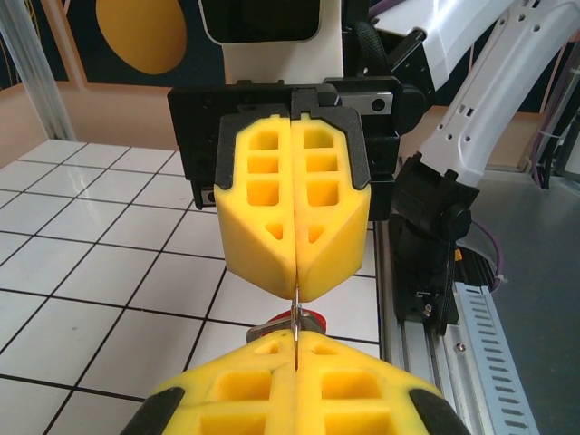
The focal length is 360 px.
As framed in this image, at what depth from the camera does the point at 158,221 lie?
55.8 cm

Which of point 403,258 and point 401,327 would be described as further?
point 403,258

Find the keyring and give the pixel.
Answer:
[296,313]

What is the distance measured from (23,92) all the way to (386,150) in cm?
86.8

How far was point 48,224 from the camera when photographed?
548 millimetres

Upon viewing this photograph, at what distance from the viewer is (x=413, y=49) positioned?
24.6 centimetres

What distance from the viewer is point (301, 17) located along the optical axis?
132 mm

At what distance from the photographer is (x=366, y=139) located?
16.3cm

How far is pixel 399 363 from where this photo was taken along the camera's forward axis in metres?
0.37

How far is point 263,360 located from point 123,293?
42.4cm

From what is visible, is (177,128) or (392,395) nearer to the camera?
(392,395)

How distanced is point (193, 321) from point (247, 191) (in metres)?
0.34

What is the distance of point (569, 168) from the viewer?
0.66 metres

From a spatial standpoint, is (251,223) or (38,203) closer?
(251,223)

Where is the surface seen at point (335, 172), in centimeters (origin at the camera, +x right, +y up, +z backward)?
(1.5, 1.5, -11.6)

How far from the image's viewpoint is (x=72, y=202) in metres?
0.59

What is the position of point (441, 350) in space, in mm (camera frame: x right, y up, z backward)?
(167, -142, -387)

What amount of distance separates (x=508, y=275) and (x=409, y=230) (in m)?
0.17
